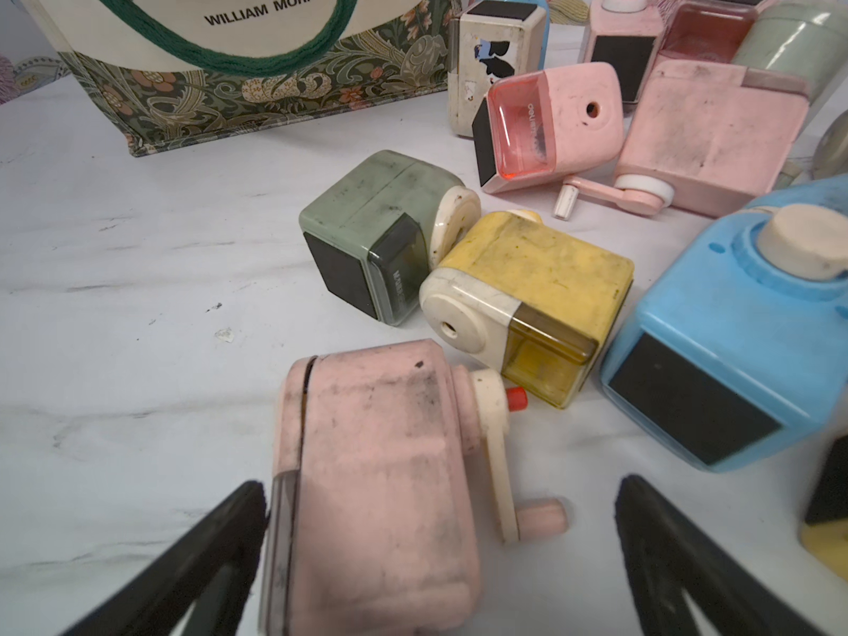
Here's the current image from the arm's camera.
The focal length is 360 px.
Question: am I lined up on the pink sharpener near (x=373, y=473) to within 3.6cm
a) No
b) Yes
Answer: b

Question: How far forward along the approach axis does the pink sharpener near (x=373, y=473) sit relative to the gripper's fingertips?
a) 5.0cm
b) 1.1cm
c) 2.4cm
Answer: b

